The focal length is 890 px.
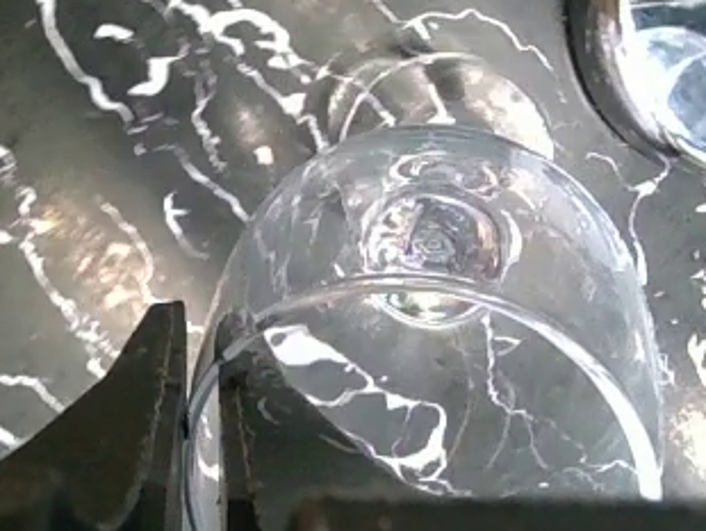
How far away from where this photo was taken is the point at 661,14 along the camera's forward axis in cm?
32.6

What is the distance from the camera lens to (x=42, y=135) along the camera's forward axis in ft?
0.974

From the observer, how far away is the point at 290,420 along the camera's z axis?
97 millimetres

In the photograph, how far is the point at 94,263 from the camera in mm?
314

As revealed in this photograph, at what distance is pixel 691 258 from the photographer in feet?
1.218

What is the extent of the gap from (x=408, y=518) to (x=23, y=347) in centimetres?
30.2

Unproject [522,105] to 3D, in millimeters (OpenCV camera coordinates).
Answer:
(61, -59, 336)

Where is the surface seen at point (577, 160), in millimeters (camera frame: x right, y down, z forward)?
(83, -40, 347)

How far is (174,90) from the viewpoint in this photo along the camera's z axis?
30.4 centimetres

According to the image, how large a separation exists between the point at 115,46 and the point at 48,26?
0.92 inches

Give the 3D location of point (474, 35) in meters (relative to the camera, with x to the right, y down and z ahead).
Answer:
(0.043, -0.083, 0.324)

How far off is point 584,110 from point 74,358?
21.1cm

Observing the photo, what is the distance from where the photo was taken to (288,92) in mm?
314

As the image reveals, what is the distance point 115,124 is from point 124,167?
0.052 feet

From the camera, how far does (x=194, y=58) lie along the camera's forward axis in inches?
11.90

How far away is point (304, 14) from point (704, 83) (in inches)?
5.71

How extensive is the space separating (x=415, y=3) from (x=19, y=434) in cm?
26.1

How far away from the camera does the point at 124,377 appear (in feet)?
0.344
